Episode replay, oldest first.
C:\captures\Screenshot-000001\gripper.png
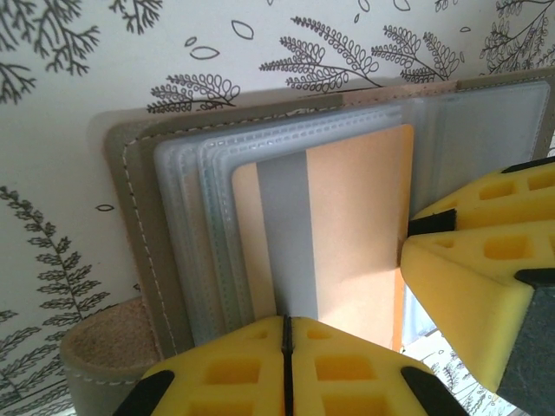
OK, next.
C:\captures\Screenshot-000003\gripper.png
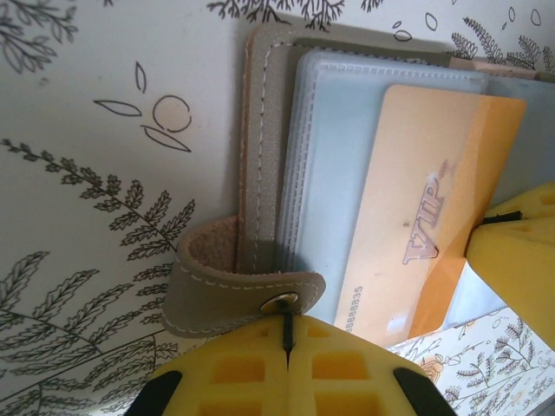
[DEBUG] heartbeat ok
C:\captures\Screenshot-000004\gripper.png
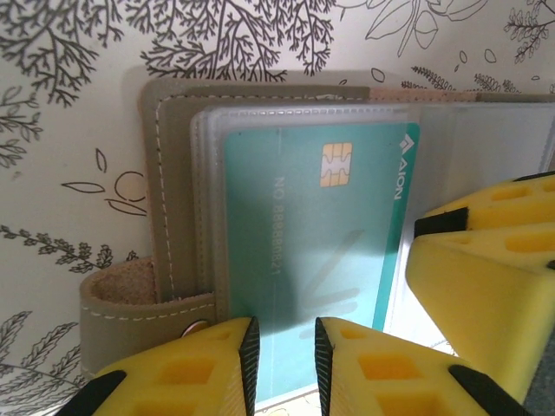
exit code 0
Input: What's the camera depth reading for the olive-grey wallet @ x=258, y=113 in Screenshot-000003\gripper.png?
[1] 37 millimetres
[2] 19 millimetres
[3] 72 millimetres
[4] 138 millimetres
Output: 3
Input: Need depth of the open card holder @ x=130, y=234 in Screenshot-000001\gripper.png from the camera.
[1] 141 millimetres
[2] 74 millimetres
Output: 2
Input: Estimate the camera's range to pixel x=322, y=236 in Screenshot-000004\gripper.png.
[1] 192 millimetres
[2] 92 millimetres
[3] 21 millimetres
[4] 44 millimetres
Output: 2
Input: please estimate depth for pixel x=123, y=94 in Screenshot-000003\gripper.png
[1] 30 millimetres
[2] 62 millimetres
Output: 2
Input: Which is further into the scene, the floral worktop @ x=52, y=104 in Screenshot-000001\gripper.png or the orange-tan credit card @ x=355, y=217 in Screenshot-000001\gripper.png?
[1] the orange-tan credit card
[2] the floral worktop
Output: 1
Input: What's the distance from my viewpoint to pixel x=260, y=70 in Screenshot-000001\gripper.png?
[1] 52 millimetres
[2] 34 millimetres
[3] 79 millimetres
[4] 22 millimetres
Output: 3
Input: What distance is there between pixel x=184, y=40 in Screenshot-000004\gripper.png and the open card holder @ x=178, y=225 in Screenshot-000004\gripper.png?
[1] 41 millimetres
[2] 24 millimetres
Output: 1
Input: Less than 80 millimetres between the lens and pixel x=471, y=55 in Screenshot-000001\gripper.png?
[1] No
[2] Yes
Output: 1
